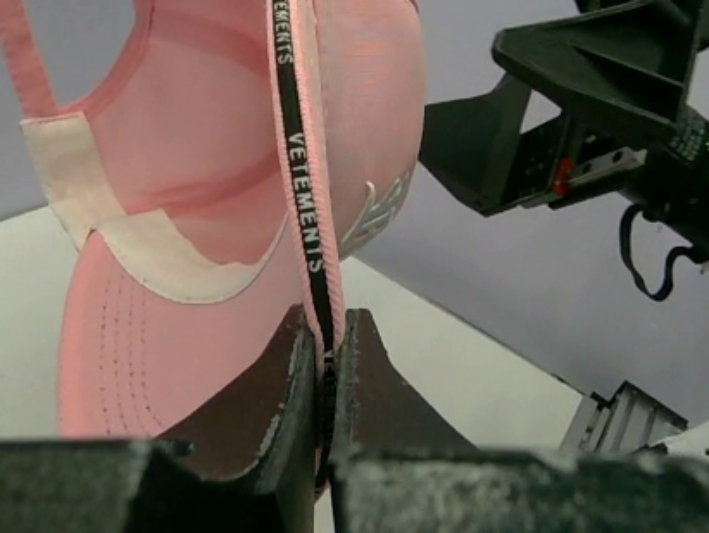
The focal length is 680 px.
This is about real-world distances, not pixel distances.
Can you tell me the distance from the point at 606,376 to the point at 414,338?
28.1 cm

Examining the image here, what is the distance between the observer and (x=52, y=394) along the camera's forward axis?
25.81 inches

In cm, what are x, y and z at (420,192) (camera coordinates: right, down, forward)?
(9.5, -10.8, 97.8)

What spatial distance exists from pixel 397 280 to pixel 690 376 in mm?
427

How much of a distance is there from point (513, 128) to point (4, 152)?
26.03 inches

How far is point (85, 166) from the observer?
0.24 meters

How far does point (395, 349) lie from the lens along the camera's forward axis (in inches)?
33.78

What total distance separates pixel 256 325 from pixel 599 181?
0.664ft

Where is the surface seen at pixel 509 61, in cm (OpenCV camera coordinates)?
(6.0, -7.9, 25.8)

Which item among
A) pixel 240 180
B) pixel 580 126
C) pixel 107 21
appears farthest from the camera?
pixel 107 21

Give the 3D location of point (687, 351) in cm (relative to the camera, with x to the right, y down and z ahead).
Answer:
(42.7, 10.8, 86.5)

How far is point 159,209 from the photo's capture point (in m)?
0.24

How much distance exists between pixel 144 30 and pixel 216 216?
0.232ft

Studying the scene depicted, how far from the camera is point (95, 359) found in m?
0.21

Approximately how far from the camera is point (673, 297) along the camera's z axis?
84.9 cm

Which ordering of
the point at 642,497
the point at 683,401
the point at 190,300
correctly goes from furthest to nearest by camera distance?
the point at 683,401
the point at 190,300
the point at 642,497

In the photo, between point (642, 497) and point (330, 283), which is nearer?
point (642, 497)

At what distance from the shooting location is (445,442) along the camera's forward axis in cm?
7.7

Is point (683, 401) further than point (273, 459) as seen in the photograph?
Yes

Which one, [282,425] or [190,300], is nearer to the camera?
[282,425]

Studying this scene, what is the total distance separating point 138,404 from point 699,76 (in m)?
0.74

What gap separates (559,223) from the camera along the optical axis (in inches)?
35.03

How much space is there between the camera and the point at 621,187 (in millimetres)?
327
